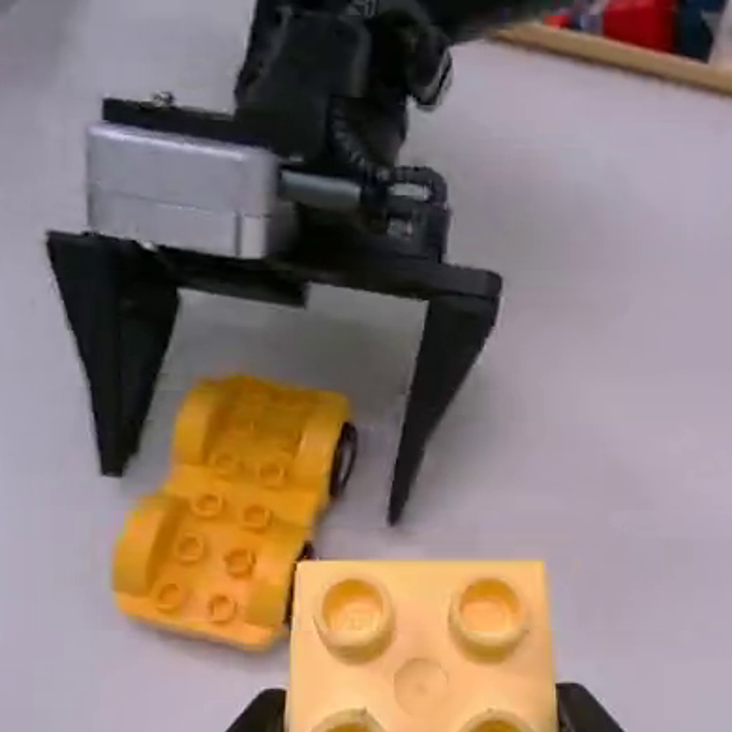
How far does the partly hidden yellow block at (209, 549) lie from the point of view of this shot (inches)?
9.2 inches, roughly.
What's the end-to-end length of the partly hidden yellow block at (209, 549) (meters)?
It's about 0.090 meters long.
